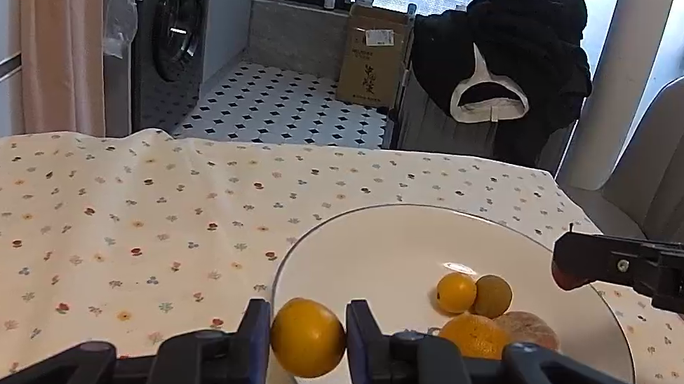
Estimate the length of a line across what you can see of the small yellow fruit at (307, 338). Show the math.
Actual span ≈ 2.0 cm
Endpoints: (290, 373), (324, 306)
Span in the image = √((324 − 290)² + (373 − 306)²) = 75 px
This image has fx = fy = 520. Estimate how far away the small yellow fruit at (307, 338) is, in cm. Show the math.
Distance from the camera = focal length × actual span ÷ span in the image = 520 × 2.0 ÷ 75 = 13.9 cm
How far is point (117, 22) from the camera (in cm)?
131.6
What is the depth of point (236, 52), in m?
2.60
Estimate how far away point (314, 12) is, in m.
2.59
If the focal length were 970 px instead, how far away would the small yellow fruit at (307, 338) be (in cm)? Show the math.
Distance from the camera = focal length × actual span ÷ span in the image = 970 × 2.0 ÷ 75 = 25.9 cm
